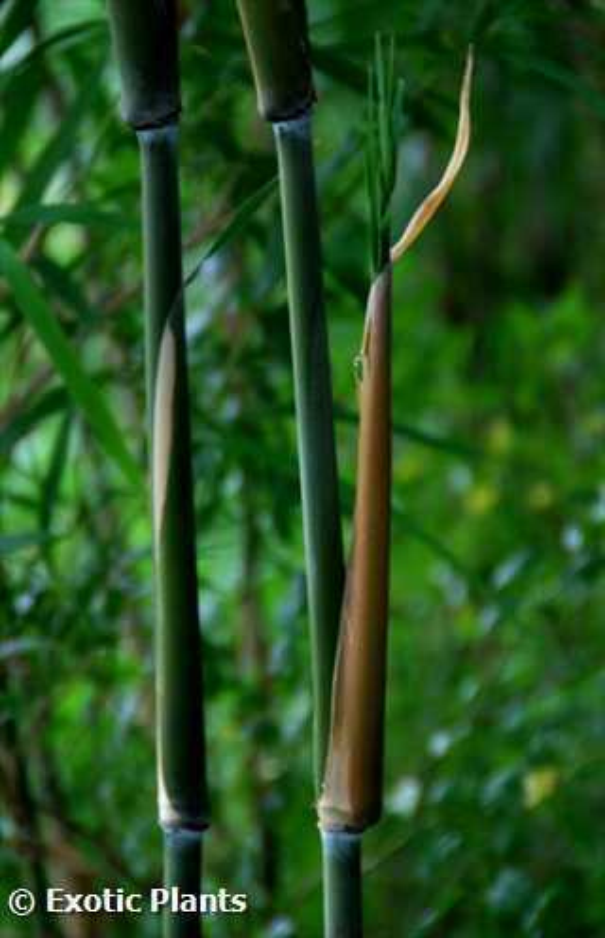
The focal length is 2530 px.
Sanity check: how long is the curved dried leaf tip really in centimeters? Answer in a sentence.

I'd say 9.6 centimetres.

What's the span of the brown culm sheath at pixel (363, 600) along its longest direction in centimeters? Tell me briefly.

Probably 22.9 centimetres.

